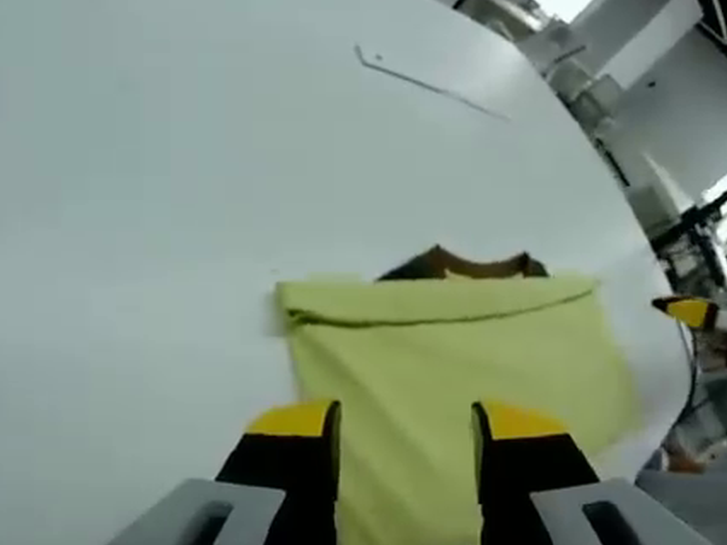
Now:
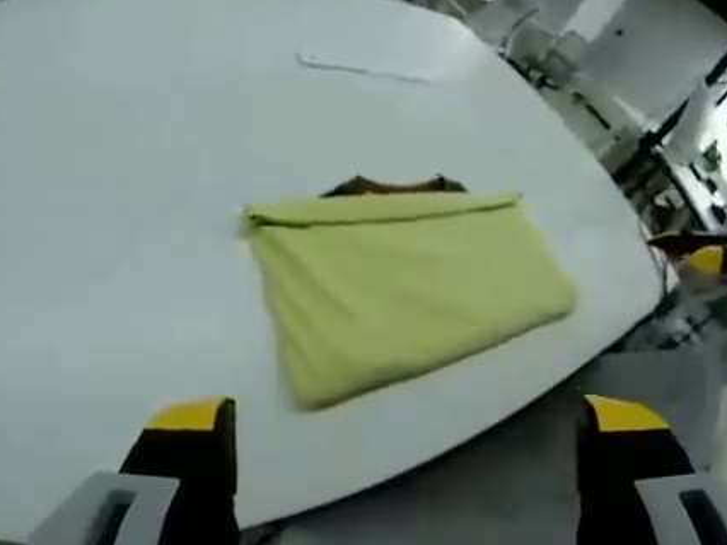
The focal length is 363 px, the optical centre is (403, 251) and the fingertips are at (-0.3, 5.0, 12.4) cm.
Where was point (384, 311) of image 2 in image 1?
[454, 443]
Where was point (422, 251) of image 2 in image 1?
[497, 359]
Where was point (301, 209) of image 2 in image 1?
[357, 301]
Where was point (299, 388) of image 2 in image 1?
out of view
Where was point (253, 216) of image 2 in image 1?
[293, 309]
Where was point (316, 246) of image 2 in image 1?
[373, 353]
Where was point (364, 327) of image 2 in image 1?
[431, 466]
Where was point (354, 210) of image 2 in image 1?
[422, 305]
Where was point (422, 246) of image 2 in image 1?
[497, 352]
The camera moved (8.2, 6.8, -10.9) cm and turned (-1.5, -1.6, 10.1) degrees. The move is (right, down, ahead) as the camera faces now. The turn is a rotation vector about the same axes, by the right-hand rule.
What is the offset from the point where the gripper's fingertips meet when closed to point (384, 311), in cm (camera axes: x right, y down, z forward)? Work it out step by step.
Match in image 1: (454, 443)
Lens distortion: too large to triangulate
Depth ≈ 31.2 cm
Right of the camera = (x − centre x) × depth / focal length = (384 − 403) × 31.2 / 363 = -1.6 cm
Down from the camera = (y − centre y) × depth / focal length = (311 − 251) × 31.2 / 363 = 5.2 cm
Offset = (right, down, depth) − fingertips = (-1.6, 5.2, 31.2) − (-0.3, 5.0, 12.4) = (-1.3, 0.2, 18.8) cm
If I closed now, would that point be between the fingertips? no
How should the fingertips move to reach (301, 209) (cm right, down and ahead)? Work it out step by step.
Match in image 1: (357, 301)
Lens distortion: small
Without the rotation = (357, 301) rotated by (1.5, 1.6, -10.1) degrees = (376, 298)
Parallax in y = 298 − 209 = 89 px
Pixels from centre = 298 − 251 = 47 px
Depth = (focal length × move down − pixels from centre × move ahead) / parallax = (363 × 6.8 − 47 × (-10.9)) / 89 = (2468.4 − (-512.3)) / 89 = 2980.7 / 89 = 33.5 cm
Right of the camera ≈ -9.8 cm
Down from the camera ≈ -4.0 cm
Offset = (right, down, depth) − fingertips = (-9.8, -4.0, 33.5) − (-0.3, 5.0, 12.4) = (-9.5, -9.0, 21.1) cm
If I closed now, would that point be between the fingertips? no
